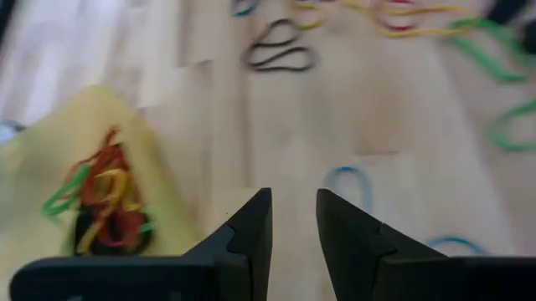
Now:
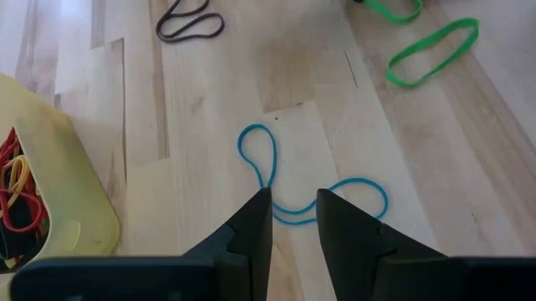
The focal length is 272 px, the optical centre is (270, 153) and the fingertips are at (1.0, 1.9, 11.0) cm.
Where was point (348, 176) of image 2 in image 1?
[445, 234]
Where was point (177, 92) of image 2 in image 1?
[262, 122]
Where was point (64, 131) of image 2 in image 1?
[152, 148]
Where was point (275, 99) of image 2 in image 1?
[368, 144]
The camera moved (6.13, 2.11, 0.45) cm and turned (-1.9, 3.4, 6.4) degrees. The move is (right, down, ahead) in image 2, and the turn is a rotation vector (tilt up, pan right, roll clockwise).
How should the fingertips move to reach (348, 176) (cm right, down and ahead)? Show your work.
Same point in image 1: (445, 234)
Lens distortion: small
With the camera's turn undone = (445, 234) rotated by (1.9, -3.4, -6.4) degrees = (429, 203)
Shift in x = 429 - 348 = 81 px
Pixels from centre = 429 - 270 = 159 px
Depth = (focal length * move right - pixels from centre * move ahead) / shift = (272 * 6.13 - 159 * 0.45) / 81 = (1667.36 - 71.55) / 81 = 1595.81 / 81 = 19.7 cm
Right of the camera = (x - centre x) * depth / focal length = (348 - 270) * 19.7 / 272 = 5.6 cm
Down from the camera = (y - centre y) * depth / focal length = (176 - 153) * 19.7 / 272 = 1.7 cm
Offset = (right, down, depth) - fingertips = (5.6, 1.7, 19.7) - (1.0, 1.9, 11.0) = (4.6, -0.2, 8.7) cm
Between the fingers? no
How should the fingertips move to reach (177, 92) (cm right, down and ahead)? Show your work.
Same point in image 1: (262, 122)
Lens distortion: small
With the camera's turn undone = (262, 122) rotated by (1.9, -3.4, -6.4) degrees = (242, 115)
Shift in x = 242 - 177 = 65 px
Pixels from centre = 242 - 270 = -28 px
Depth = (focal length * move right - pixels from centre * move ahead) / shift = (272 * 6.13 - (-28) * 0.45) / 65 = (1667.36 - (-12.6)) / 65 = 1679.96 / 65 = 25.8 cm
Right of the camera = (x - centre x) * depth / focal length = (177 - 270) * 25.8 / 272 = -8.8 cm
Down from the camera = (y - centre y) * depth / focal length = (92 - 153) * 25.8 / 272 = -5.8 cm
Offset = (right, down, depth) - fingertips = (-8.8, -5.8, 25.8) - (1.0, 1.9, 11.0) = (-9.8, -7.7, 14.8) cm
Between the fingers? no
